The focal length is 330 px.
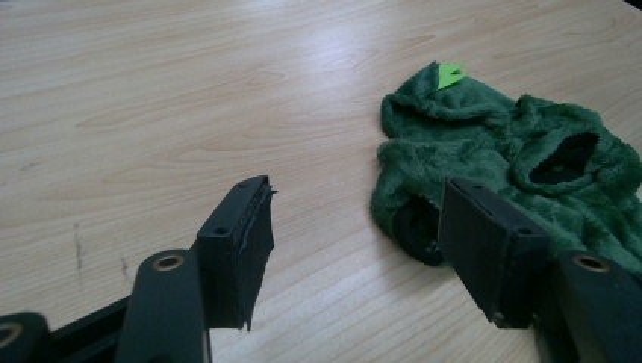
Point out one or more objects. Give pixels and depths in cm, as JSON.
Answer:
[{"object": "garment", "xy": [515, 159], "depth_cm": 22.5}]

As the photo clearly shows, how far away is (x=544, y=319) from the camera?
0.065m

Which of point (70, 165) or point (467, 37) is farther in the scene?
point (467, 37)

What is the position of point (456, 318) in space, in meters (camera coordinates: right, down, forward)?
(0.075, 0.076, 0.181)

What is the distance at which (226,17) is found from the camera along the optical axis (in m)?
0.321

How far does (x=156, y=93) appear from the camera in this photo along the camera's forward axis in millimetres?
254

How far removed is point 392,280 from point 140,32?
0.300 meters

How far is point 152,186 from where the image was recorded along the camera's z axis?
208 mm

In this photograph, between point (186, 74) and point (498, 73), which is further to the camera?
point (498, 73)

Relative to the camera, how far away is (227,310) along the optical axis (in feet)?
0.237

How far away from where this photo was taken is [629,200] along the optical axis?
0.671ft

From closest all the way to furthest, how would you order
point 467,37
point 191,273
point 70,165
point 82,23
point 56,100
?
1. point 191,273
2. point 70,165
3. point 56,100
4. point 82,23
5. point 467,37

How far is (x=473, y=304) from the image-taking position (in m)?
0.186

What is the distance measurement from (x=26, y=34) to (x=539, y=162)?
416 millimetres

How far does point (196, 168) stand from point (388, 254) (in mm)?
136

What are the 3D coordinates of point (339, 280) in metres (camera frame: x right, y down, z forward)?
(0.011, 0.056, 0.187)

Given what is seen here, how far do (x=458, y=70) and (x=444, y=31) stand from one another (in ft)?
0.335

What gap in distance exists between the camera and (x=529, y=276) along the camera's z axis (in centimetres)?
6.9
